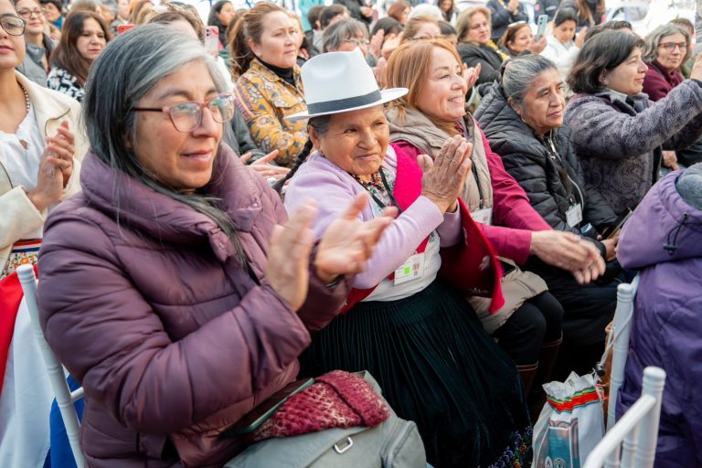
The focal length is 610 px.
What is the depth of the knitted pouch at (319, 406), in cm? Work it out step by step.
Opposite edges: (253, 432), (391, 414)
True size ≈ 35.5 cm
Apparent size = √((391 - 253)² + (432 - 414)²) = 139 px
Depth = focal length × true size / apparent size = 610 × 35.5 / 139 = 155.8 cm
